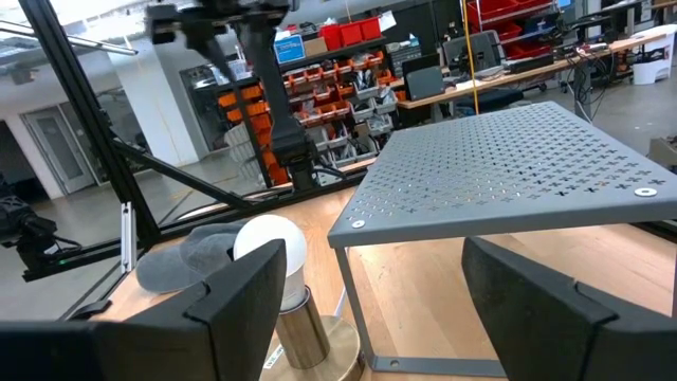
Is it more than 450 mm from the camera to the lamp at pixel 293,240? nope
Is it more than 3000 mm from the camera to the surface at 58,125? yep
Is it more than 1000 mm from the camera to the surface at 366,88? yep
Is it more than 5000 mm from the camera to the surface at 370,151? nope
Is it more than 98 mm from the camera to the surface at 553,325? nope
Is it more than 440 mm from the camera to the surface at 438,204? nope
